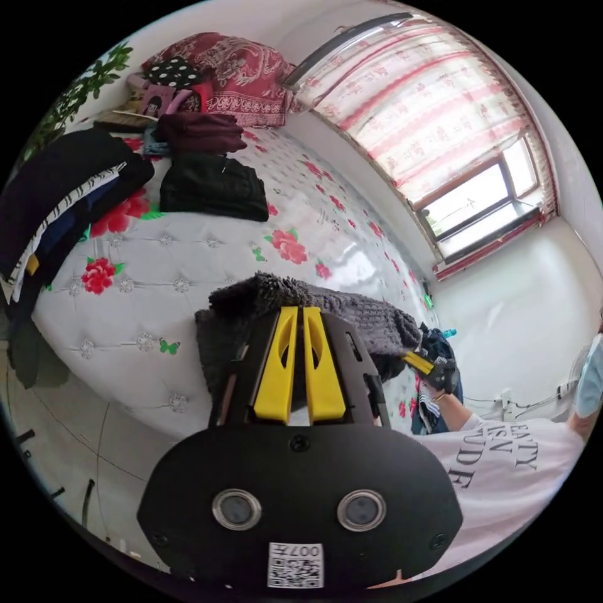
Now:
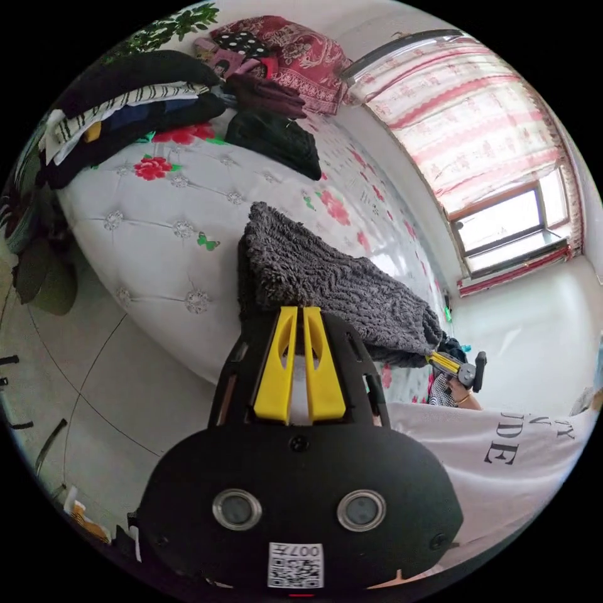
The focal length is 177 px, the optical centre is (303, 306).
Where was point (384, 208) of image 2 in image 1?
[344, 219]
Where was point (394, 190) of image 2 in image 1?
[354, 191]
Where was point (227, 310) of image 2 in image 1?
[203, 402]
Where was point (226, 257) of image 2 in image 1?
[188, 354]
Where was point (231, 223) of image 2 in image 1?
[184, 315]
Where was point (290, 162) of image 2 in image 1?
[233, 211]
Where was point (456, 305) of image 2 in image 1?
[435, 290]
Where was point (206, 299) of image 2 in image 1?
[184, 400]
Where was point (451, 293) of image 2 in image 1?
[429, 279]
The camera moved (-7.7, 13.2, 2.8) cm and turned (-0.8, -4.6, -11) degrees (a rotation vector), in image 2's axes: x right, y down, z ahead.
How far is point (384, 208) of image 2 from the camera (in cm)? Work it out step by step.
Same point in image 1: (344, 219)
Lens distortion: too large to triangulate
Estimated depth ≈ 103.1 cm
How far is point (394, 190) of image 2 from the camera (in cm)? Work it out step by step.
Same point in image 1: (354, 191)
Lens distortion: too large to triangulate
Estimated depth ≈ 149.1 cm
